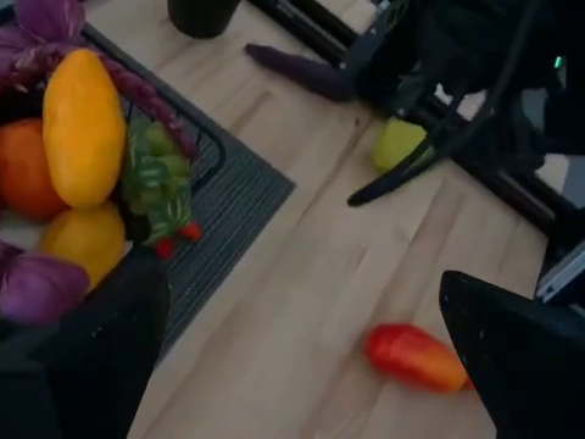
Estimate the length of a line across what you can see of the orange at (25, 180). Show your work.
Actual size ~ 7.1 cm
Edges: (8, 123), (37, 219)
Size in pixels = sqrt((37 - 8)**2 + (219 - 123)**2) = 100 px
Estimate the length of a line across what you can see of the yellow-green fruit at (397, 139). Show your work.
Actual size ~ 6.9 cm
Edges: (375, 165), (411, 123)
Size in pixels = sqrt((411 - 375)**2 + (165 - 123)**2) = 55 px
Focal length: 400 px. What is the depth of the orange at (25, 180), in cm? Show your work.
Depth = focal length * actual size / size in pixels = 400 * 7.1 / 100 = 28.4 cm
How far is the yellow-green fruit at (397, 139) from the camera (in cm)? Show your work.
Depth = focal length * actual size / size in pixels = 400 * 6.9 / 55 = 50.2 cm
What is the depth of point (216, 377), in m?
0.386
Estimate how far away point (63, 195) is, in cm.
26.3
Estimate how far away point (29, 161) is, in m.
0.276
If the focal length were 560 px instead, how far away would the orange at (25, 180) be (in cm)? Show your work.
Depth = focal length * actual size / size in pixels = 560 * 7.1 / 100 = 39.8 cm
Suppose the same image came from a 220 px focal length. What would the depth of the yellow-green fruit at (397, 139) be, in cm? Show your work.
Depth = focal length * actual size / size in pixels = 220 * 6.9 / 55 = 27.6 cm
